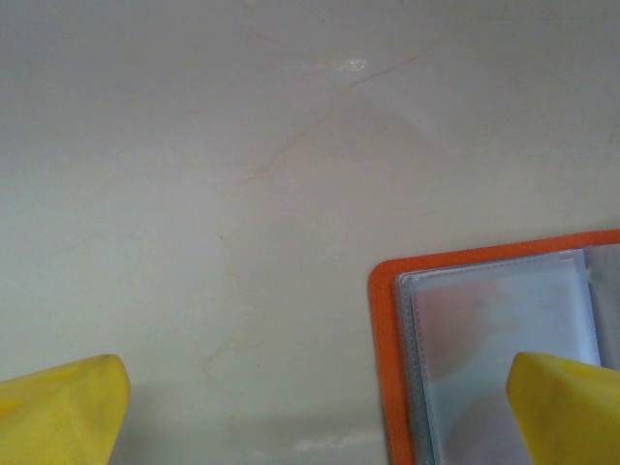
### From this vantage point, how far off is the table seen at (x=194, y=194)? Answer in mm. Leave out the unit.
118

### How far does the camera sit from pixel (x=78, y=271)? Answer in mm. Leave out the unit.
114

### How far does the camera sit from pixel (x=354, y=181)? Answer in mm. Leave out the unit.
124

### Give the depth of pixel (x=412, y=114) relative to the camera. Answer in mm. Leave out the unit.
127

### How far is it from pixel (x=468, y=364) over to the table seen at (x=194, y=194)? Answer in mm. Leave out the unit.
104

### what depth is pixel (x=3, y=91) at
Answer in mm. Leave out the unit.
115

